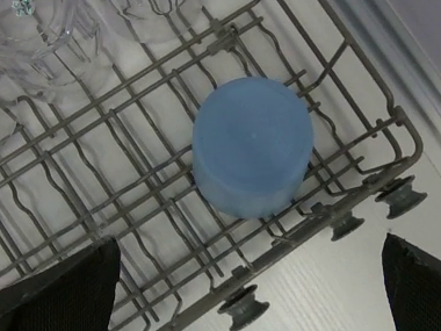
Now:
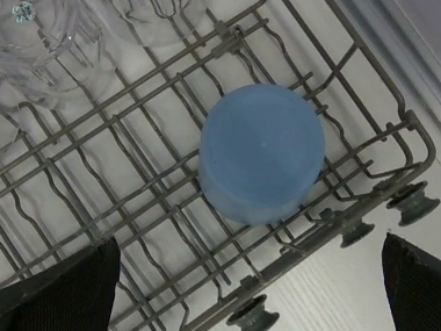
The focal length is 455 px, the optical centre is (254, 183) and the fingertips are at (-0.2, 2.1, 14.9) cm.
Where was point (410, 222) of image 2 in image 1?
[397, 215]
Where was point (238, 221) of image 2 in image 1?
[231, 214]
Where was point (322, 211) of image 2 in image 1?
[313, 206]
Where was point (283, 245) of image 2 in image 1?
[275, 238]
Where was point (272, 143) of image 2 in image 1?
[262, 134]
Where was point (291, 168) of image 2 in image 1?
[281, 159]
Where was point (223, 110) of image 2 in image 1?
[214, 101]
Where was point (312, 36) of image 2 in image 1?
[305, 34]
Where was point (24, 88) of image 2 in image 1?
[23, 82]
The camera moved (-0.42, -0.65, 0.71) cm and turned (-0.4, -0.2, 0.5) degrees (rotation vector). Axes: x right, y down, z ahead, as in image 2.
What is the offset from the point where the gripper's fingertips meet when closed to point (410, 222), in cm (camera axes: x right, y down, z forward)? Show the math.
In image 1: (397, 215)
Lens distortion: small
With the camera's turn undone = (397, 215) rotated by (0.4, 0.2, -0.5) degrees = (399, 211)
Parallax in x = 399 - 410 = -11 px
Pixels from centre = 399 - 254 = 145 px
Depth = (focal length · move right - pixels from centre · move ahead) / parallax = (455 · (-0.42) - 145 · 0.71) / (-11) = (-191.1 - 102.95) / (-11) = -294.05 / (-11) = 26.7 cm
Right of the camera = (x - centre x) · depth / focal length = (410 - 254) · 26.7 / 455 = 9.2 cm
Down from the camera = (y - centre y) · depth / focal length = (222 - 183) · 26.7 / 455 = 2.3 cm
Offset = (right, down, depth) - fingertips = (9.2, 2.3, 26.7) - (-0.2, 2.1, 14.9) = (9.4, 0.2, 11.8) cm
Is that point where the fingertips would close? no
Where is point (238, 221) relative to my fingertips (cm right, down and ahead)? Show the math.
In image 1: (231, 214)
Lens distortion: small
With the camera's turn undone = (231, 214) rotated by (0.4, 0.2, -0.5) degrees = (233, 211)
Parallax in y = 211 - 221 = -10 px
Pixels from centre = 211 - 183 = 28 px
Depth = (focal length · move down - pixels from centre · move ahead) / parallax = (455 · (-0.65) - 28 · 0.71) / (-10) = (-295.75 - 19.88) / (-10) = -315.63 / (-10) = 31.6 cm
Right of the camera = (x - centre x) · depth / focal length = (238 - 254) · 31.6 / 455 = -1.1 cm
Down from the camera = (y - centre y) · depth / focal length = (221 - 183) · 31.6 / 455 = 2.6 cm
Offset = (right, down, depth) - fingertips = (-1.1, 2.6, 31.6) - (-0.2, 2.1, 14.9) = (-0.9, 0.5, 16.7) cm
Is that point where the fingertips would close? no
